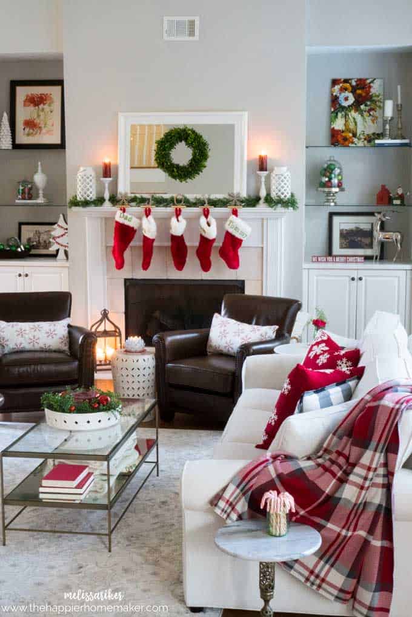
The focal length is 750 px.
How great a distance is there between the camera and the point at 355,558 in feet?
7.55

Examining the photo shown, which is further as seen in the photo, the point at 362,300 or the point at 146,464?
the point at 362,300

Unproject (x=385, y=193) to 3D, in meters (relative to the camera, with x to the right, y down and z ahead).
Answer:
(1.51, -0.97, 6.32)

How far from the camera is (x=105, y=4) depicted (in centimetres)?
584

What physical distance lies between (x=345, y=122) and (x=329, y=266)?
129cm

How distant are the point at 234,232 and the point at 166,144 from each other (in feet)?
2.89

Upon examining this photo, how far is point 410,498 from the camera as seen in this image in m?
2.27

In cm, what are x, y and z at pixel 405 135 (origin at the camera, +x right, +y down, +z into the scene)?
(166, -144, 626)

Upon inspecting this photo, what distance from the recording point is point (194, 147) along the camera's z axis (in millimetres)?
5867

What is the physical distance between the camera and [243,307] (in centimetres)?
508

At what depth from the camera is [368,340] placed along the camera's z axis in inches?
132

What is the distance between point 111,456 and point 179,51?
3857 mm

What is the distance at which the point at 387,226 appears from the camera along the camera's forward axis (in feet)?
21.2

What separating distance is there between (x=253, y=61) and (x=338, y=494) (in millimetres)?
4267

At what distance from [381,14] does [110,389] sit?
3639 millimetres

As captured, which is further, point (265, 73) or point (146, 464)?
point (265, 73)

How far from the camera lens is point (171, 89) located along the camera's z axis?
5.89 metres

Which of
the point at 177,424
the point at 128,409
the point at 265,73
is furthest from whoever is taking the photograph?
the point at 265,73

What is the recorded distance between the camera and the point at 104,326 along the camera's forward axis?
6.05m

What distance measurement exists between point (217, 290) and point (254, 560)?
4040 mm

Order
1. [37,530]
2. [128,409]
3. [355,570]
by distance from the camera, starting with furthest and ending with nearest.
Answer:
1. [128,409]
2. [37,530]
3. [355,570]

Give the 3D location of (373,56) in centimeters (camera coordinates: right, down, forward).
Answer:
(140, -211, 629)

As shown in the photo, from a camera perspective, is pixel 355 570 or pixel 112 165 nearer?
pixel 355 570
